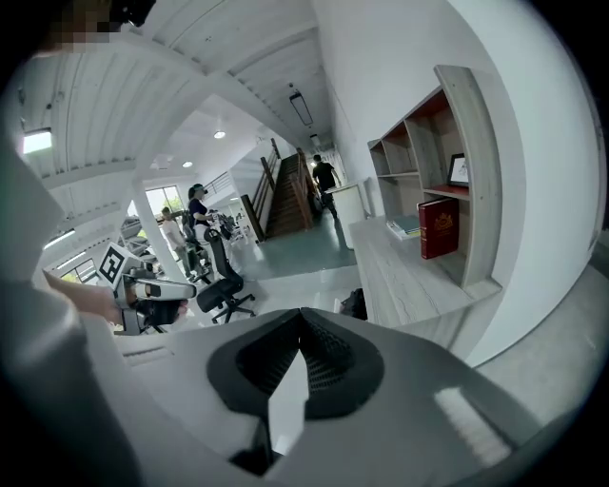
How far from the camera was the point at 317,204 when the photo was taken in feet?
14.325

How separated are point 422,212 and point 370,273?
327 millimetres

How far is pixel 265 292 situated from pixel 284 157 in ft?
18.162

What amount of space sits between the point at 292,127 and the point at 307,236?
3006 millimetres

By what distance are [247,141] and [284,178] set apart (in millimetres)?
1780

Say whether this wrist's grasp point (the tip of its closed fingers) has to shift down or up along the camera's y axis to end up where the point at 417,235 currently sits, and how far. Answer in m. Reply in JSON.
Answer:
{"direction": "up", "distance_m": 0.090}

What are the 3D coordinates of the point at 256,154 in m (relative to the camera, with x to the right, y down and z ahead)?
(-1.594, -2.984, 4.332)

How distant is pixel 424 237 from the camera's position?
0.481 meters

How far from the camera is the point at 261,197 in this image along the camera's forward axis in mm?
4188

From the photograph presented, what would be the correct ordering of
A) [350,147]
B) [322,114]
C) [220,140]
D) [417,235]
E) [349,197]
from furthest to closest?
1. [220,140]
2. [322,114]
3. [350,147]
4. [349,197]
5. [417,235]

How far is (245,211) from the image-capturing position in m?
3.615

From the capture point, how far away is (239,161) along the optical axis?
11.835ft

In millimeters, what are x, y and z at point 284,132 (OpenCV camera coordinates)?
(-497, -2835, 3181)

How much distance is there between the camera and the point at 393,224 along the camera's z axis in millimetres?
889

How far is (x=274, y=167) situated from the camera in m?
5.112

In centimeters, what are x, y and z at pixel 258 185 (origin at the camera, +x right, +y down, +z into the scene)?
(-140.4, -178.5, 421.2)

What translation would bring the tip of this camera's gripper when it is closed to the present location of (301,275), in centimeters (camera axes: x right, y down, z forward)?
(-1.8, 34.4, 157.0)

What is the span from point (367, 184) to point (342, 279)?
1478mm

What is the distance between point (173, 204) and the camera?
151.60 inches

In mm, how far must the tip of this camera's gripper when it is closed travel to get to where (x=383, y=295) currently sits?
464

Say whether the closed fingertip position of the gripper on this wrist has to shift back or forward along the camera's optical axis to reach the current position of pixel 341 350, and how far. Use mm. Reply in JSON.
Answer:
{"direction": "back", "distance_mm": 43}

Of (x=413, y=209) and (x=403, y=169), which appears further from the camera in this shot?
(x=413, y=209)

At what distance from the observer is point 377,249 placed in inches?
28.72

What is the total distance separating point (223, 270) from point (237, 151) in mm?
4117

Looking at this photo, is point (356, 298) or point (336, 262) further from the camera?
point (336, 262)

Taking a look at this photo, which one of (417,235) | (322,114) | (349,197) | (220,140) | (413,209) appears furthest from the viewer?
(220,140)

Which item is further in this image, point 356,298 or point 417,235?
point 417,235
